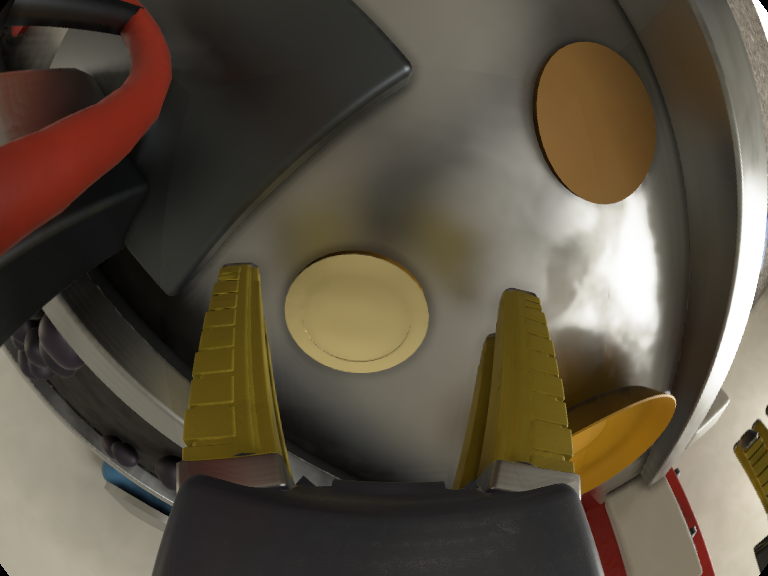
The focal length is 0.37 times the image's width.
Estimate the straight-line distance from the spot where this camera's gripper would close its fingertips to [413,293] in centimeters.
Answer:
2.7

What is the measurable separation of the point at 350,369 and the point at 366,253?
0.285 feet

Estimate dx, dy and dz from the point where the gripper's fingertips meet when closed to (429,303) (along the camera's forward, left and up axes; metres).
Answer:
(0.027, -0.030, 0.002)

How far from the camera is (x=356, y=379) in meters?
0.21

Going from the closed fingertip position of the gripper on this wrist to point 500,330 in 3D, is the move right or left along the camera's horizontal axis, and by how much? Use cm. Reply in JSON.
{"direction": "right", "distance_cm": 5.1}

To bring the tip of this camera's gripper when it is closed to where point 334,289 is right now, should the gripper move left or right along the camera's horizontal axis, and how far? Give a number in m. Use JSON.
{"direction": "left", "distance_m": 0.027}

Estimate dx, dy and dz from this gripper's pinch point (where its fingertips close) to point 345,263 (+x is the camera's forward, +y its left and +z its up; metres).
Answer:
(0.008, 0.019, 0.025)

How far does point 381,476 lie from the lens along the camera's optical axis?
30.0cm

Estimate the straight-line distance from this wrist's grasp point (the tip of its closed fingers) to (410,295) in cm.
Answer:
2.6

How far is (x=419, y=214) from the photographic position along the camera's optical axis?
14.6cm

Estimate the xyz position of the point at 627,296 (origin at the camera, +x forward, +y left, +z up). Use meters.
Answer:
(0.170, -0.196, -0.007)

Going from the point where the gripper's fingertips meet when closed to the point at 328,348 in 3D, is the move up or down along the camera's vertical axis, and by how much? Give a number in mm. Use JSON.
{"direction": "down", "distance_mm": 29}

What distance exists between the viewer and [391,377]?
0.21 metres

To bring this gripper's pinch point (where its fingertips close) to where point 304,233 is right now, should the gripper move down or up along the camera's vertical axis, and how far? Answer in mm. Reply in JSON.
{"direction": "up", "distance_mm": 42}

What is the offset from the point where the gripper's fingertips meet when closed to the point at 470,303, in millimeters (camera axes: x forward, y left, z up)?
(27, -56, 2)

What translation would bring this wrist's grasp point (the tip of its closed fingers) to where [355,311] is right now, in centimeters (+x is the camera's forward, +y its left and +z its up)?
(2.4, 1.5, -0.2)

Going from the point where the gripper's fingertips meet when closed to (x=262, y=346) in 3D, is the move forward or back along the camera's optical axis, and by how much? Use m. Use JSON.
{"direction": "back", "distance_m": 0.063}

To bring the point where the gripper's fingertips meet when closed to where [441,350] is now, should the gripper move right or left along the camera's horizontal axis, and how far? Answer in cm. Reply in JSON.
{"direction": "right", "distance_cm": 4.2}

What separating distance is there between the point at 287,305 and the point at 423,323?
0.08 meters
